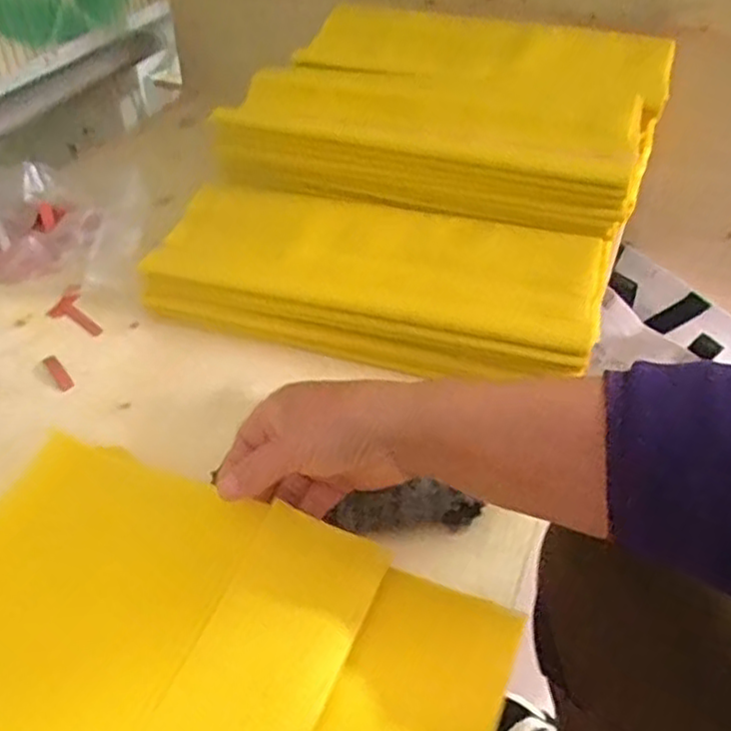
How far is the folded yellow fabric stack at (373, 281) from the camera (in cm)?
59.2
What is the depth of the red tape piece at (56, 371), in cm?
56.7
